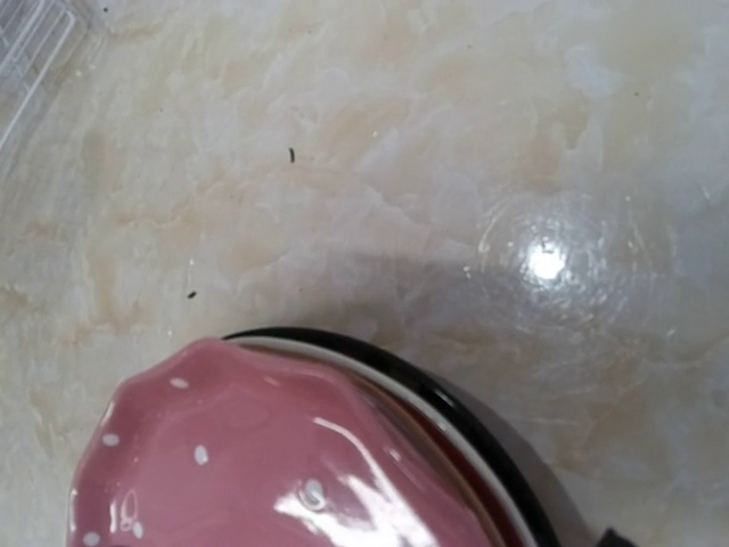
Input: The point at <153, 150> — depth, in m? Roughly is fine. Digits only.
Output: 0.32
Input: What's the depth of the point at <643, 139> in this frame, in m? Roughly is fine. Digits only.
Output: 0.18
Input: Need the camera-distance difference: the point at <43, 383> minus the point at <497, 512>. I need it in m. Roughly is fine. Digits only.
Output: 0.19
Input: Let me know whether the point at <336, 400> is farther from the camera than 0.1 m. Write 1 for yes and 0 for no.
Output: 1
